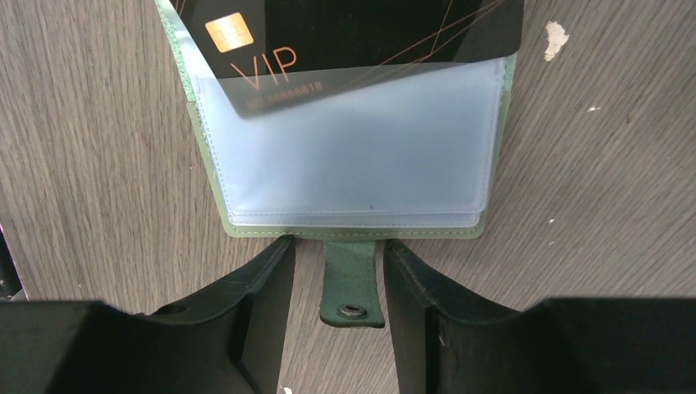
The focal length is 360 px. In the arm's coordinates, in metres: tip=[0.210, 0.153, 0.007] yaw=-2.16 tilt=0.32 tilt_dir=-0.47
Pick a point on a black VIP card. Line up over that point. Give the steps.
Black VIP card: at (293, 51)
Where the gripper would land: (336, 244)
Error right in the image ≈ -0.011 m
Error up in the image ≈ 0.077 m
Image right, in the arm's axes = (cos(yaw), sin(yaw)) = (cos(-2.16), sin(-2.16)) = (-0.556, -0.831)
Image up, in the arm's axes = (-sin(yaw), cos(yaw)) = (0.831, -0.556)
Move = error right · image right + error up · image up = -0.011 · (-0.556, -0.831) + 0.077 · (0.831, -0.556) = (0.070, -0.034) m
Goal = tip + move = (0.210, 0.153) + (0.070, -0.034) = (0.280, 0.119) m
Distance to move = √(0.070² + (-0.034)²) = 0.078 m
Lined up before the move (within 0.02 m)? 0.078 ≥ 0.02, so no
